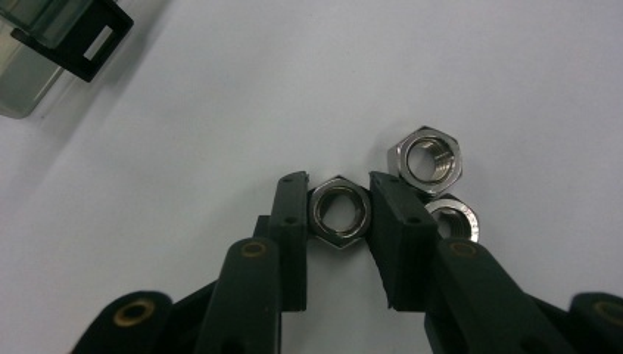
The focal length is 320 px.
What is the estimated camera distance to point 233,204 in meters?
0.110

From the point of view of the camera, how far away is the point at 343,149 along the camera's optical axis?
0.369ft

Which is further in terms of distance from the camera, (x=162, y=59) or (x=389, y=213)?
(x=162, y=59)

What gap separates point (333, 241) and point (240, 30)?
0.273 ft

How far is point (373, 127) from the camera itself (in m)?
0.113

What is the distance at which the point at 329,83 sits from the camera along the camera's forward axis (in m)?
0.115

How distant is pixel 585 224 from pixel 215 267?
0.129m

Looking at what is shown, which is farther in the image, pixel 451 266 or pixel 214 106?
pixel 214 106

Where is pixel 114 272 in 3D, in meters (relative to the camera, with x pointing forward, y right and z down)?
(0.107, -0.067, 0.032)

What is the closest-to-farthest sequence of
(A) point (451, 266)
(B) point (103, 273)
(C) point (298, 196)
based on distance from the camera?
(A) point (451, 266) < (C) point (298, 196) < (B) point (103, 273)

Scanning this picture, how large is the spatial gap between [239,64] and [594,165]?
0.132 meters

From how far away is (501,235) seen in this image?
11.0 centimetres

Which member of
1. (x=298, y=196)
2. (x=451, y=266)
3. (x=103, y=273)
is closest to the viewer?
(x=451, y=266)

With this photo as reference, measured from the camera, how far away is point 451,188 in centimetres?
11.0

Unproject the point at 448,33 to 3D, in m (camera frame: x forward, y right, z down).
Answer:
(0.117, 0.051, -0.053)

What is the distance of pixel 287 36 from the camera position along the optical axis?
0.116 meters

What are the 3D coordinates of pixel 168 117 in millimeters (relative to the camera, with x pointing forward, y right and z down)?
(113, -51, -21)

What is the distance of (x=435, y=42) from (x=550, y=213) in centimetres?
7.3

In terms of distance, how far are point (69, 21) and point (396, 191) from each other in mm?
104

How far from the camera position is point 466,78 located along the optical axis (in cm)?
11.6

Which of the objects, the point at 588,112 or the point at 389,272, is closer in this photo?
the point at 389,272

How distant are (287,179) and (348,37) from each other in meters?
0.058

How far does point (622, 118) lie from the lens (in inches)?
4.52
